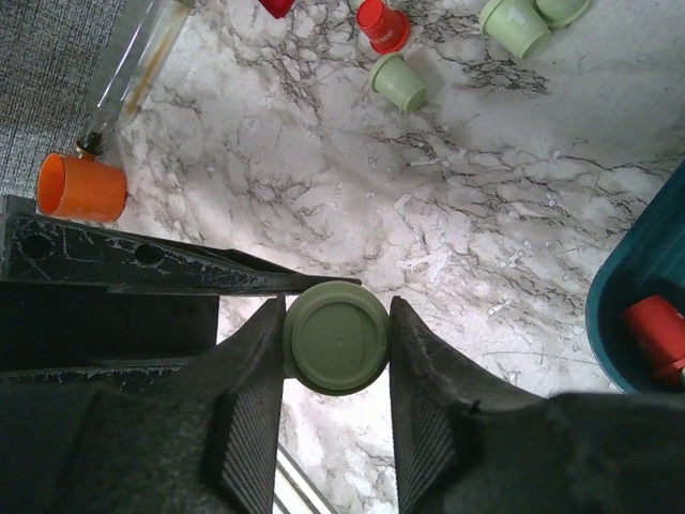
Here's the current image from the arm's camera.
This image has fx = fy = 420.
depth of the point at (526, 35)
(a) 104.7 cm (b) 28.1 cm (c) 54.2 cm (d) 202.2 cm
(b) 28.1 cm
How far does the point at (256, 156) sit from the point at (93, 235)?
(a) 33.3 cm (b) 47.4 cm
(a) 33.3 cm
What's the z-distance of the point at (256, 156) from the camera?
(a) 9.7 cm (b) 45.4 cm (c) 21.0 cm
(b) 45.4 cm
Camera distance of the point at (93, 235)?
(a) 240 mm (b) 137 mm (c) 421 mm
(b) 137 mm
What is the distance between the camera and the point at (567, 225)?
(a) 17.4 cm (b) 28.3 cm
(b) 28.3 cm
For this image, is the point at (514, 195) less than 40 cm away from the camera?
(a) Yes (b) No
(a) Yes
